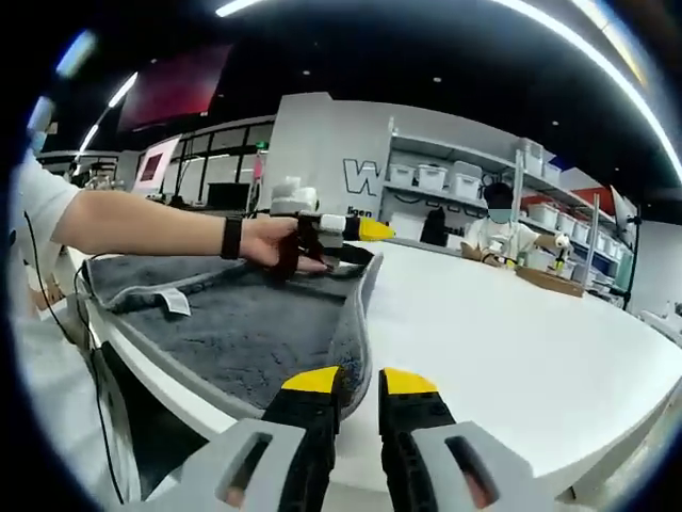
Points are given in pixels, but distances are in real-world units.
Q1. How far is the spot at pixel (536, 221) away from the spot at pixel (269, 194)? Roughly is fine.
A1. approximately 3.5 meters

Q2. Which lies at the greater depth: the spot at pixel (376, 401) or the spot at pixel (421, 185)?
A2. the spot at pixel (421, 185)

Q3. What is the distance between the camera and the spot at pixel (444, 283)? Roughly is fine.
A3. approximately 0.5 meters

Q4. How much is the distance from the spot at pixel (444, 283) to the spot at pixel (193, 244)? Roughly is fine.
A4. approximately 0.5 meters

